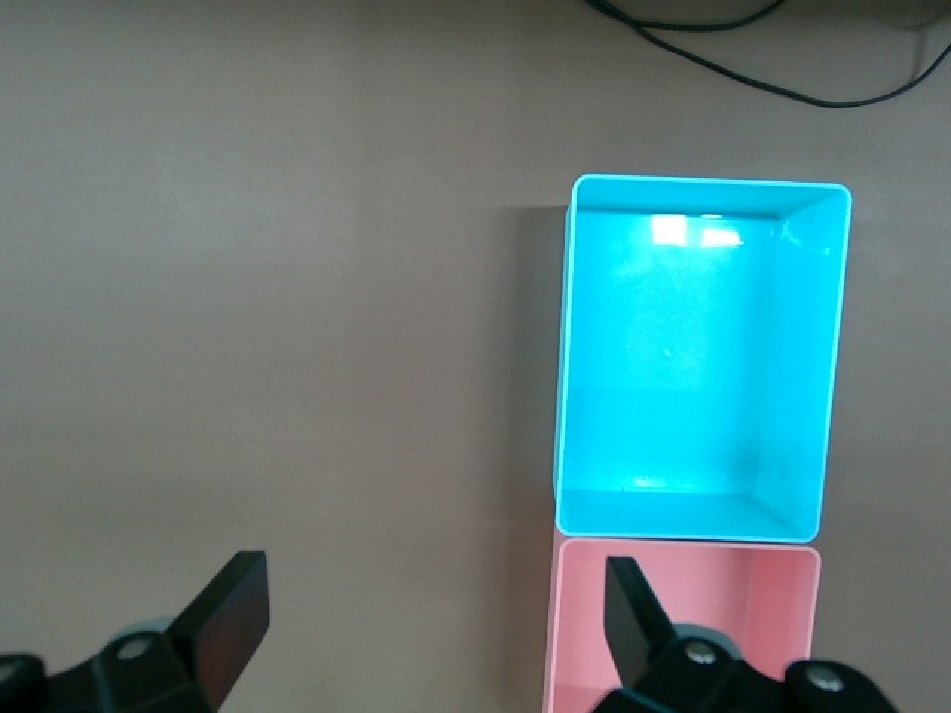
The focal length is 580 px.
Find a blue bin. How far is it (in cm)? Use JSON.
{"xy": [702, 303], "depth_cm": 59.7}
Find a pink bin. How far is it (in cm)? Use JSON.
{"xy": [751, 593], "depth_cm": 62.2}
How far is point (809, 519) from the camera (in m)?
0.525
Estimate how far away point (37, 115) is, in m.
0.580
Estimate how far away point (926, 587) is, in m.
0.623
